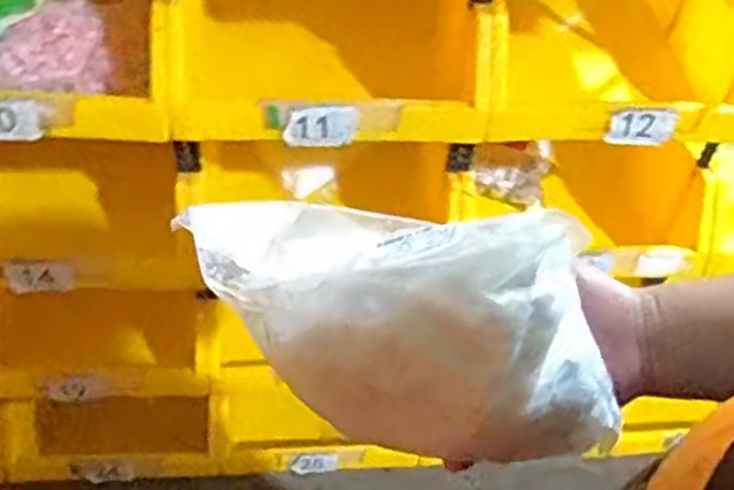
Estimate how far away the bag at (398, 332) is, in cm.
42.7
